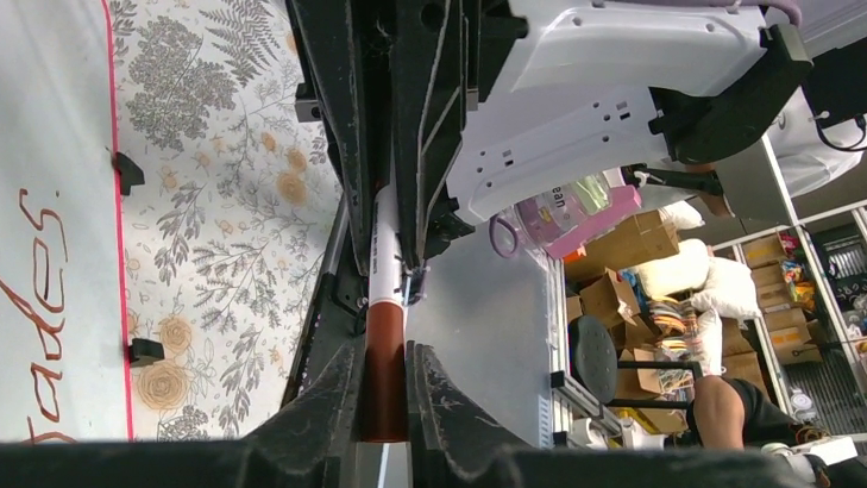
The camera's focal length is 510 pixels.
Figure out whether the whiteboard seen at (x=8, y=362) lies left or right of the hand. Confirmed: left.
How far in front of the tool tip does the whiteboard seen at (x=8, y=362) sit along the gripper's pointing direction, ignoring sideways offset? About 1.6 in, forward only.
